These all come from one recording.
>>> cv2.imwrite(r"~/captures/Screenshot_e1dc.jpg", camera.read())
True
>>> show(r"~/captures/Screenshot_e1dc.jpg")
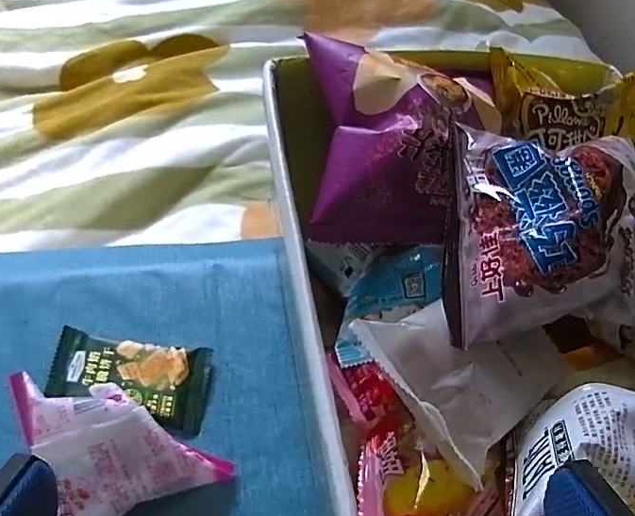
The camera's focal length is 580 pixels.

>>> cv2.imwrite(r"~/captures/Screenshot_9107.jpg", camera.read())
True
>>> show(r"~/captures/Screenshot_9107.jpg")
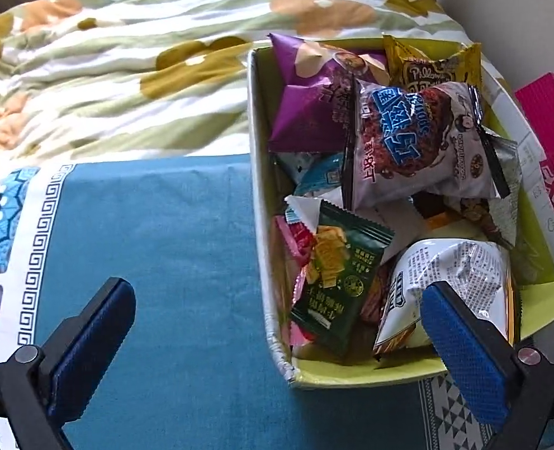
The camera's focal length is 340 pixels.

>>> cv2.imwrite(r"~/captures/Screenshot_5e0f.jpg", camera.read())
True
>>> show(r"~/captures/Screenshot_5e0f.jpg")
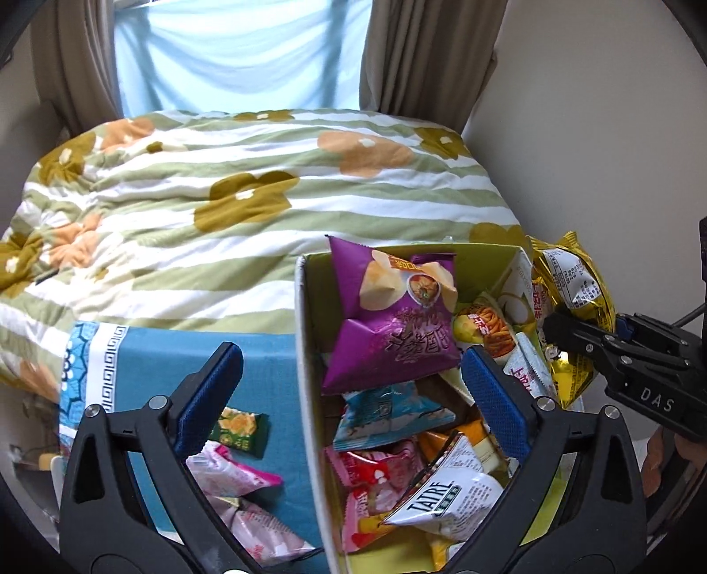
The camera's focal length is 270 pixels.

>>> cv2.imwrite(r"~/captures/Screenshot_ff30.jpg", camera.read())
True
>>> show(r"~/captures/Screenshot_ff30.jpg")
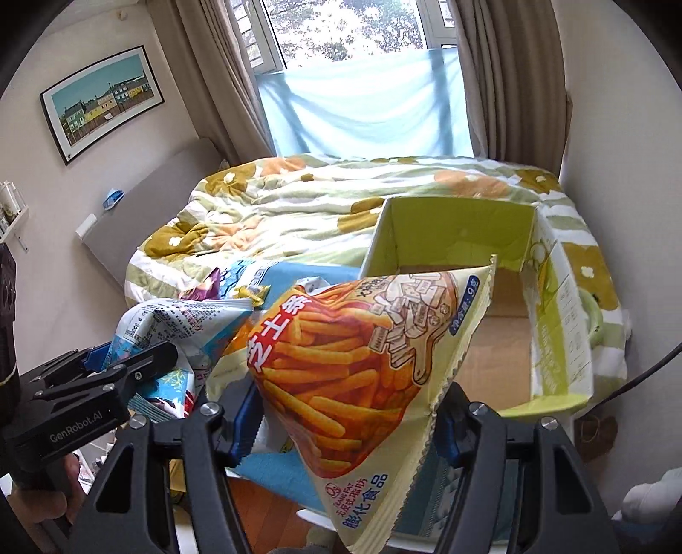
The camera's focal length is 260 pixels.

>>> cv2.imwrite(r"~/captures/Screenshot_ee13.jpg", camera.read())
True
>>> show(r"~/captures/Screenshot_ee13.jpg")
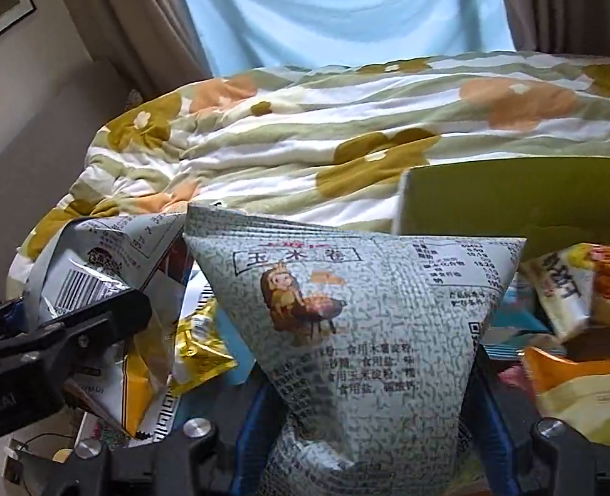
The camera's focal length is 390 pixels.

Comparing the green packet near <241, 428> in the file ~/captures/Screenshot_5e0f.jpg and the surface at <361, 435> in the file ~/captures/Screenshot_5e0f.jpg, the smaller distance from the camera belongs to the surface at <361, 435> in the file ~/captures/Screenshot_5e0f.jpg.
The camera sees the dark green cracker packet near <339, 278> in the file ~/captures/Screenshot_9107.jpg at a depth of 20.7 centimetres.
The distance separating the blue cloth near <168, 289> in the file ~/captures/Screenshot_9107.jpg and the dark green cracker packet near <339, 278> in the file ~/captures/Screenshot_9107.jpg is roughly 18.7 centimetres.
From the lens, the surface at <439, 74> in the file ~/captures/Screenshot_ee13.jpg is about 89.0 centimetres away.
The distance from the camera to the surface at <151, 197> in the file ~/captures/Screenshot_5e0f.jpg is 61.2 centimetres.
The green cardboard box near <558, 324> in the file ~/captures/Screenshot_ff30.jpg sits 21.6 centimetres from the camera.
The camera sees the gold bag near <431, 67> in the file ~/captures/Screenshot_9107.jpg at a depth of 29.1 centimetres.
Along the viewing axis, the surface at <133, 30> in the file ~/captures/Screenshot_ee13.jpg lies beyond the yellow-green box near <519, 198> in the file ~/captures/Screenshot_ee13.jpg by 91.1 centimetres.
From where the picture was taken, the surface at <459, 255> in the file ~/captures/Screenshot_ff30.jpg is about 37.9 centimetres away.
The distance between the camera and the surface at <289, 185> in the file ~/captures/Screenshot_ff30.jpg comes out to 107.2 centimetres.
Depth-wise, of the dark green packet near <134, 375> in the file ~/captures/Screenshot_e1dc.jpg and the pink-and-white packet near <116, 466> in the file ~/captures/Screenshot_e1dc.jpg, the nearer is the pink-and-white packet.
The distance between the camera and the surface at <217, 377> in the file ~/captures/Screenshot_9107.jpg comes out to 28.1 centimetres.
